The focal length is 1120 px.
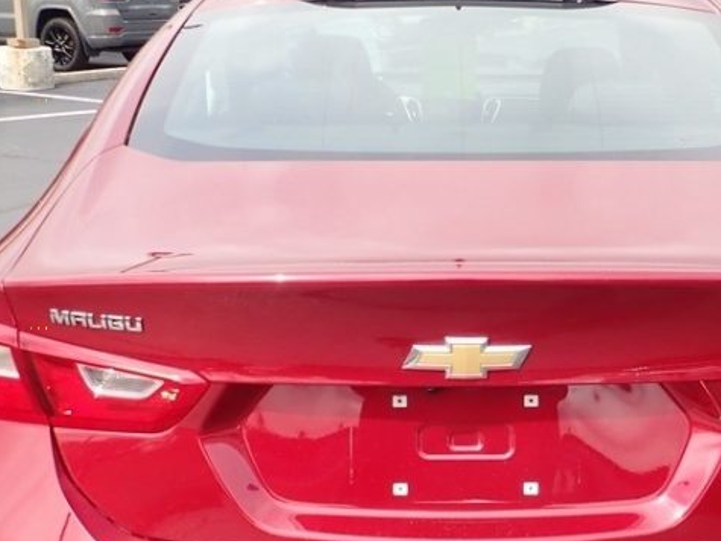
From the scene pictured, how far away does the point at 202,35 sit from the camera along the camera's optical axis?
2955 mm

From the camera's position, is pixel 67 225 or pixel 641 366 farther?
pixel 67 225

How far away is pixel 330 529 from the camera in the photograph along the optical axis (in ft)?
6.09

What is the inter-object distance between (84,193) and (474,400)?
3.03ft

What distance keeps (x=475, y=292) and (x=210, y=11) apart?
5.35ft

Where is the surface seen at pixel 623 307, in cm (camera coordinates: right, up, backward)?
(42, -6, -176)

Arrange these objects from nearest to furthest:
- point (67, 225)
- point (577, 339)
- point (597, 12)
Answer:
point (577, 339), point (67, 225), point (597, 12)

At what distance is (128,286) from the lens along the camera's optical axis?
186 centimetres

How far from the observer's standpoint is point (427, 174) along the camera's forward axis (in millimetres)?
2224

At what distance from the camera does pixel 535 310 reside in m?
1.76

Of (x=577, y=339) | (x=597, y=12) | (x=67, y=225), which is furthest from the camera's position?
(x=597, y=12)

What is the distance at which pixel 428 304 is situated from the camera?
1.76 meters

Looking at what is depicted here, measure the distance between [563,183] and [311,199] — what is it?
492 millimetres

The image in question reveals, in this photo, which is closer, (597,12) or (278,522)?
(278,522)

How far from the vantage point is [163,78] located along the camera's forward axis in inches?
109

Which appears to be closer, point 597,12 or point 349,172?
point 349,172

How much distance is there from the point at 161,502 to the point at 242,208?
21.9 inches

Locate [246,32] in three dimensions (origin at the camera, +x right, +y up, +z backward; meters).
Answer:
(-0.29, 0.60, -2.94)

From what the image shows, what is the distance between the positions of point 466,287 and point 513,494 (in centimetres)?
37

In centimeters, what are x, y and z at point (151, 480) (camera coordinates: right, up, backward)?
(-35, -35, -189)

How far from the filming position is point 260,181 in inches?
87.8

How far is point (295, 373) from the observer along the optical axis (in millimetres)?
1819

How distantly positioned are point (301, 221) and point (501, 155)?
53cm
